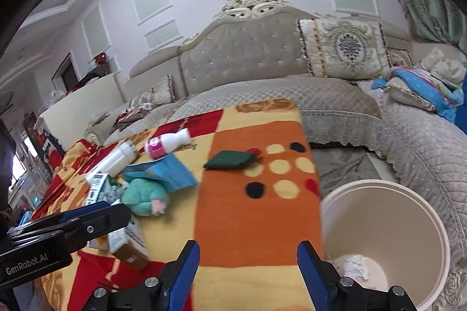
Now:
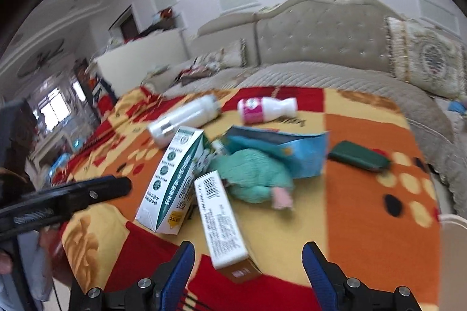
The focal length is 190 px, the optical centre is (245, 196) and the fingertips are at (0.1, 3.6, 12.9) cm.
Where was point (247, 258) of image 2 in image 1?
[126, 245]
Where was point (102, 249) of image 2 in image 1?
[64, 276]
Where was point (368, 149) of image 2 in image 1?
[242, 151]
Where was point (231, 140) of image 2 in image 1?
[126, 175]
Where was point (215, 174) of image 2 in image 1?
[118, 201]
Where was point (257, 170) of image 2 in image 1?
[139, 191]
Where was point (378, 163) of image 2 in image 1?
[242, 160]
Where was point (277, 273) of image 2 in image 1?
[159, 259]
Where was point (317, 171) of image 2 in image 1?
[193, 181]
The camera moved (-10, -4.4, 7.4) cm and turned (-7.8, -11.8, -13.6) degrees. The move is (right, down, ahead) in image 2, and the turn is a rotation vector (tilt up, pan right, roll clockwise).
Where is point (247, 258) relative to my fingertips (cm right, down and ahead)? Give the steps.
Same point in image 1: (126, 245)
Lens distortion: too large to triangulate
Depth ≈ 12.8 cm
Right of the camera = (x − centre x) × depth ÷ focal length = (247 − 245) × 12.8 ÷ 190 = 0.1 cm
Down from the camera = (y − centre y) × depth ÷ focal length = (258 − 196) × 12.8 ÷ 190 = 4.2 cm
From the fingertips = (right, down, depth) − fingertips = (0.1, 4.2, 12.8) − (0.1, 3.6, 12.9) = (0.0, 0.6, -0.1) cm
Would the fingertips close on that exact spot? yes
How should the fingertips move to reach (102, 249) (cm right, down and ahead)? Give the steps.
Same point in image 1: (64, 276)
Lens distortion: too large to triangulate
Depth ≈ 22.4 cm
Right of the camera ≈ -22.3 cm
Down from the camera ≈ 8.2 cm
From the fingertips = (right, down, depth) − fingertips = (-22.3, 8.2, 22.4) − (0.1, 3.6, 12.9) = (-22.4, 4.6, 9.5) cm
Would the fingertips close on that exact spot? no
